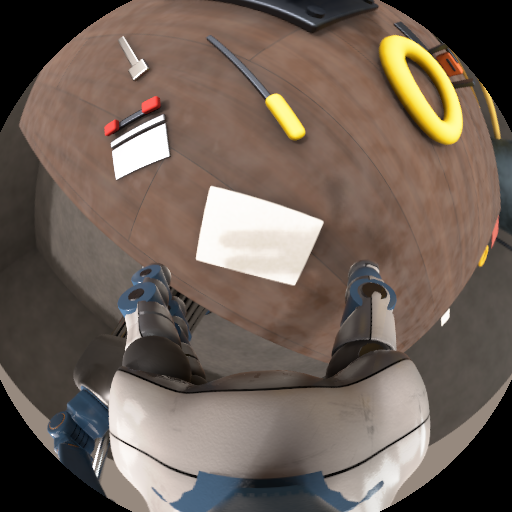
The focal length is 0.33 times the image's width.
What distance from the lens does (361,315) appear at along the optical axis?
0.059 m

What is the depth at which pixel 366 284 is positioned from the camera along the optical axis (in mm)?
74

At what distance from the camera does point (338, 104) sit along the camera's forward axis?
12.4 centimetres

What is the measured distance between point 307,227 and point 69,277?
265.2 cm

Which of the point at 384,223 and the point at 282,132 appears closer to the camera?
the point at 282,132

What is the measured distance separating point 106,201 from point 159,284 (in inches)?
8.01

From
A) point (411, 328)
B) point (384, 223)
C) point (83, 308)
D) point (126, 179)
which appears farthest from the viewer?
point (83, 308)

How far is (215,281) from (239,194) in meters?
0.118

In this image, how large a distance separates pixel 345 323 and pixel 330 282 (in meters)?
0.174

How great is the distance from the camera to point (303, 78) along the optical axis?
0.111m

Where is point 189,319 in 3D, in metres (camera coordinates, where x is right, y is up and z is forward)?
(-0.341, -0.326, 0.792)

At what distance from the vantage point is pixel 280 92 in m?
0.122

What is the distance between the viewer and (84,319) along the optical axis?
4.263ft

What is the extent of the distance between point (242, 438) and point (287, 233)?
0.181 meters

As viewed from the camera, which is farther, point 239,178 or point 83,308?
point 83,308

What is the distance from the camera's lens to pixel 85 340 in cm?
114.3

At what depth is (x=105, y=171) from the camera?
15.0cm

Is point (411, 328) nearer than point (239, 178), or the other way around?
point (239, 178)

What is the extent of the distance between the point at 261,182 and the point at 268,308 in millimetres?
172

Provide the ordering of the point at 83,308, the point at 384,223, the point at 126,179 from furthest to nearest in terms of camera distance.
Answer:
the point at 83,308 > the point at 384,223 > the point at 126,179

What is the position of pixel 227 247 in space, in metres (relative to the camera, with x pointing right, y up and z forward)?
(-0.032, 0.010, 0.193)

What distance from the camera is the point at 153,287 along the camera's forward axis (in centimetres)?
7.2

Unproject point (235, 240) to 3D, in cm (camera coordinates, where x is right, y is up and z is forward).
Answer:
(-2.3, 1.7, 18.9)
